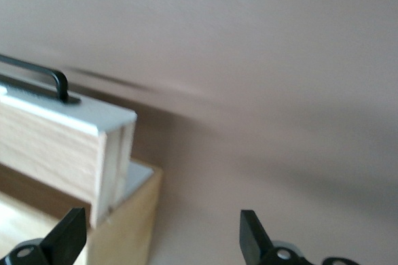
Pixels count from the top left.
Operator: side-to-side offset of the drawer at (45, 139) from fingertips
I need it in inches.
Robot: 7.2 in to the left
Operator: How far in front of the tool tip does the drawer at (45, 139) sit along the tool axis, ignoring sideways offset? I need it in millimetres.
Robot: 211 mm
